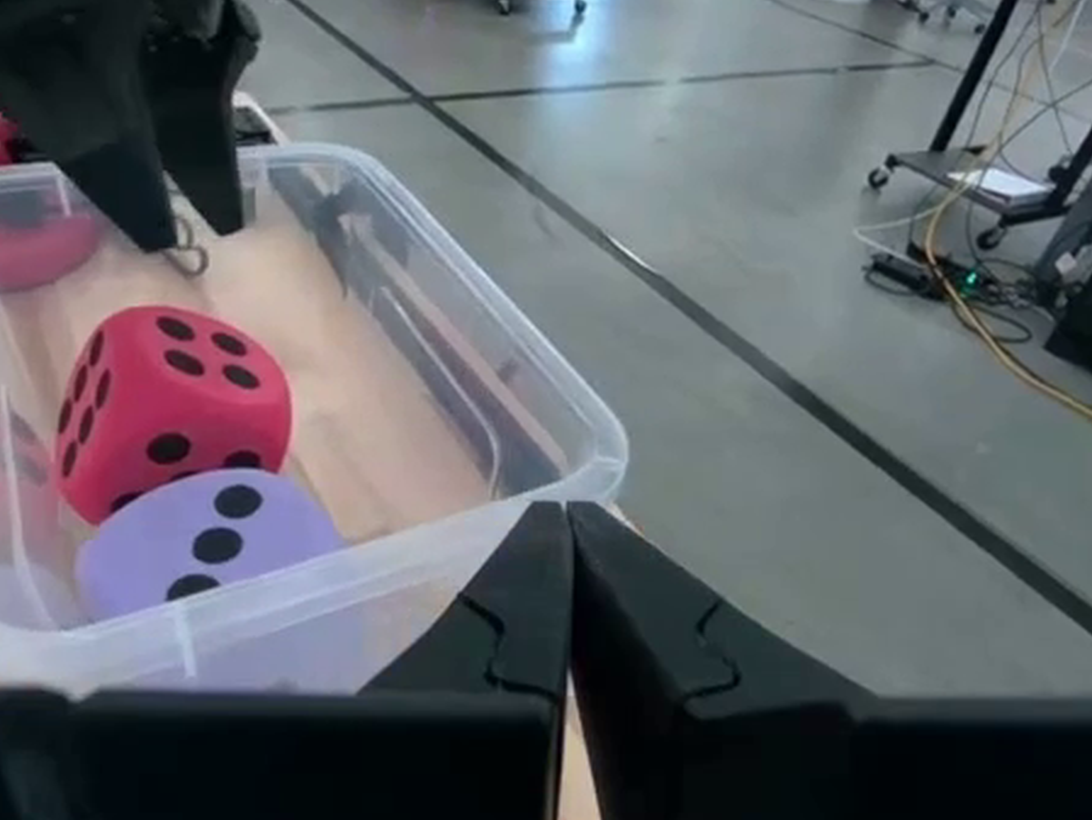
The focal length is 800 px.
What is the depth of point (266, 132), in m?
0.701
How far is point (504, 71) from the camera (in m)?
3.669
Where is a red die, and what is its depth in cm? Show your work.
Pixel: (178, 410)
Opposite edges: (60, 430), (277, 368)
Span in pixels = sqrt((277 - 60)^2 + (430 - 368)^2) = 226 px
Actual span: about 9.6 cm
Depth = focal length * actual span / span in pixels = 800 * 9.6 / 226 = 34.0 cm
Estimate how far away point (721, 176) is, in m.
3.030
